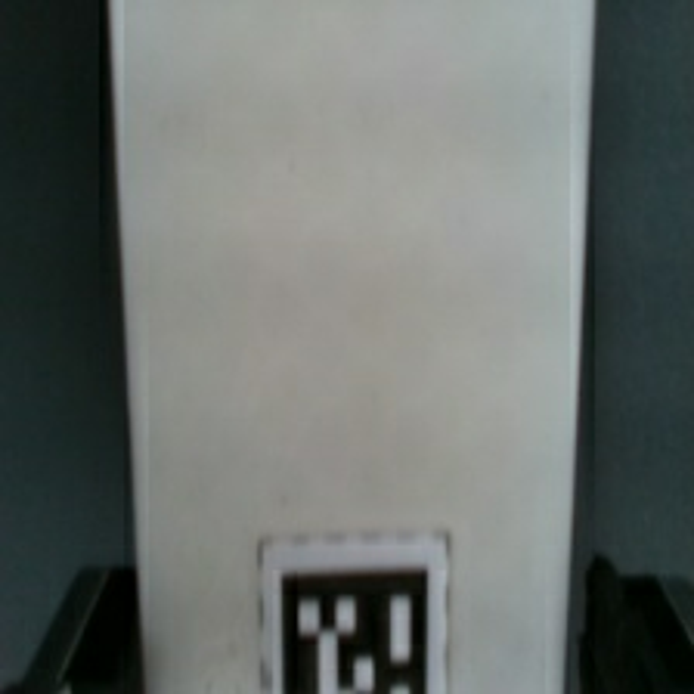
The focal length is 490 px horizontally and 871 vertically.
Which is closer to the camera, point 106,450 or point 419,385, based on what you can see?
point 419,385

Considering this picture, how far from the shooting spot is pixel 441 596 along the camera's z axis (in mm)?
67

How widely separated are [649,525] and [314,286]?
80 mm

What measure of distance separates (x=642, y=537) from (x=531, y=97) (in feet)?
0.220

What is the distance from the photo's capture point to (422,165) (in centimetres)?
6.3

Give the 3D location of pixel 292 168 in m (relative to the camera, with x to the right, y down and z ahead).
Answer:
(-0.008, -0.012, 0.062)

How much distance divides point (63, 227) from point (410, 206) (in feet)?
0.229

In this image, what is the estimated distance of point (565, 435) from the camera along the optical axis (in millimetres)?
66

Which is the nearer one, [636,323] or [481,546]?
[481,546]

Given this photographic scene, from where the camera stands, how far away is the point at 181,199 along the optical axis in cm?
6.2

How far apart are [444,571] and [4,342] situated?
8.7 centimetres

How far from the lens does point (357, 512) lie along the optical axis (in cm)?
6.6

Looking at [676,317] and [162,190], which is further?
[676,317]

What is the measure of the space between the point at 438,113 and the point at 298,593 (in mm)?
40

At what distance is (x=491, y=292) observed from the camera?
0.210ft

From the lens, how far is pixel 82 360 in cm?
9.6

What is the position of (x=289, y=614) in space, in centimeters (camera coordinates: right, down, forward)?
(-0.8, 2.1, 6.7)

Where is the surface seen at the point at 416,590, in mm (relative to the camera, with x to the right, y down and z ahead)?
(9, 19, 67)

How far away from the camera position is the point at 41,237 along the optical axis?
94 mm

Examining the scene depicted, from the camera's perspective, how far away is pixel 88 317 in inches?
3.76

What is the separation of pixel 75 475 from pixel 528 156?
3.56 inches
